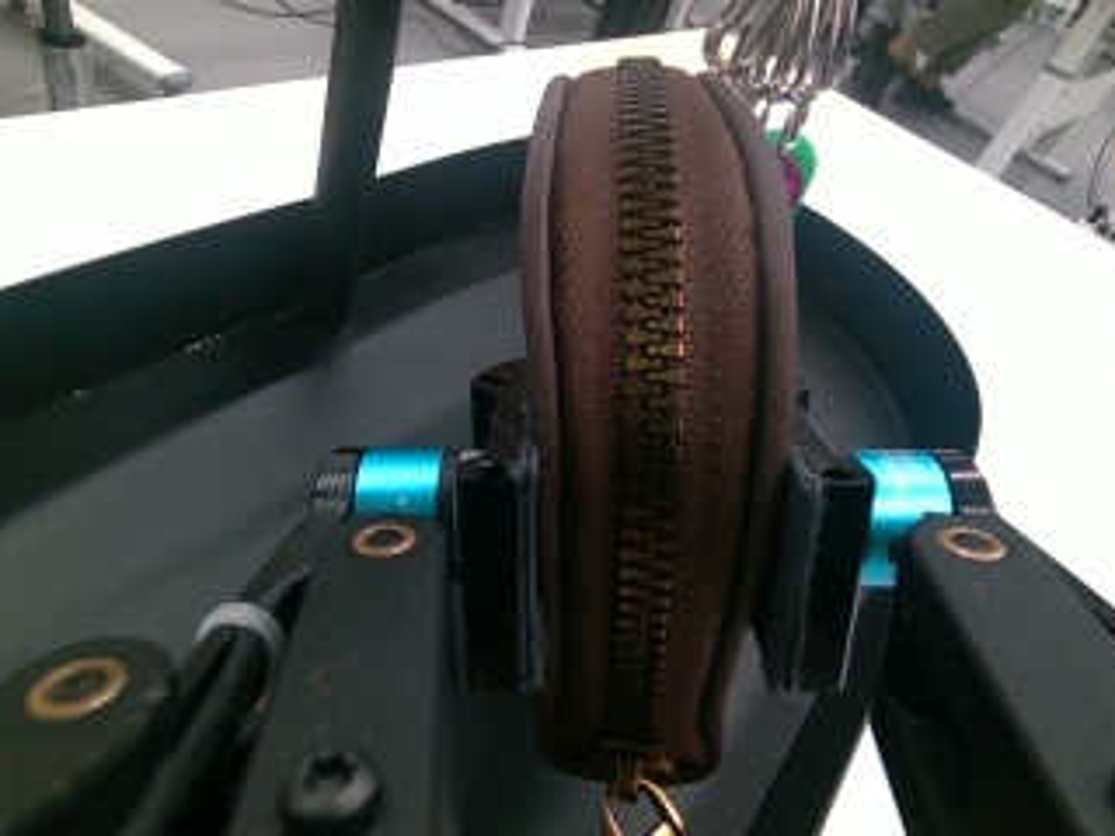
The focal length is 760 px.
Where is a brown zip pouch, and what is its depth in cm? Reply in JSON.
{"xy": [656, 224], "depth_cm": 8.2}
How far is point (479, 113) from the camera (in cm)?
31.4
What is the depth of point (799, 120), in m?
0.202
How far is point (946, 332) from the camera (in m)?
0.222
